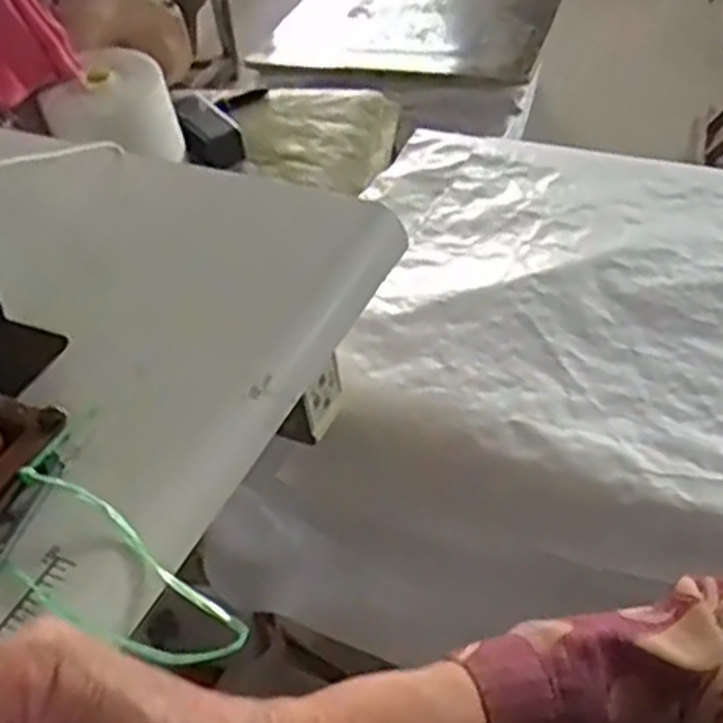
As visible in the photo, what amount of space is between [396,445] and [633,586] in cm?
22.7

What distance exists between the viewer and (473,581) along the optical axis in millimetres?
719

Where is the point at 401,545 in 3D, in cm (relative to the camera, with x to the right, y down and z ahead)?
(3.3, 15.1, 73.3)

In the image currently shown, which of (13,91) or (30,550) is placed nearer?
(30,550)

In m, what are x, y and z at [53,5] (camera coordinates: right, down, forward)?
(-0.381, -0.443, 1.174)

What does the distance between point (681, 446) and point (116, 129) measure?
2.753ft

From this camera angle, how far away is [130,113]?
3.943 feet

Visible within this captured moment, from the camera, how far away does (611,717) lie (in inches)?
12.06

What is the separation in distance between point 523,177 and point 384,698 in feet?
2.81

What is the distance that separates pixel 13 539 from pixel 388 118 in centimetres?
100.9

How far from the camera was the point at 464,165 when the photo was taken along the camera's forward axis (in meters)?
1.12

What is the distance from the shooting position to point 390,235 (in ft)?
2.28

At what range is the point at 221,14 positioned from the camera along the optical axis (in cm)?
232.8

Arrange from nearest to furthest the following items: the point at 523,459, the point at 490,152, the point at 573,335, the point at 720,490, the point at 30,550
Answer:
1. the point at 30,550
2. the point at 720,490
3. the point at 523,459
4. the point at 573,335
5. the point at 490,152

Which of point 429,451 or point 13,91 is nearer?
point 429,451

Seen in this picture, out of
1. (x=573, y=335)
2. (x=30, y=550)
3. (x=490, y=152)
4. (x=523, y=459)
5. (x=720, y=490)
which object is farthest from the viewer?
(x=490, y=152)

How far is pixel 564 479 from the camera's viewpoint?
27.72 inches

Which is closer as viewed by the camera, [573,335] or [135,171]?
[135,171]

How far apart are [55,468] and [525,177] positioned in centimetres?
71.3

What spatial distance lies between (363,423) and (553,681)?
484 mm

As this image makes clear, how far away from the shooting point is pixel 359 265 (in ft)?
2.33

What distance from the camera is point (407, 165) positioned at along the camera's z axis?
1.15m

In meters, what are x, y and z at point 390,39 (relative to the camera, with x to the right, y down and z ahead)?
(0.062, -0.655, 1.869)
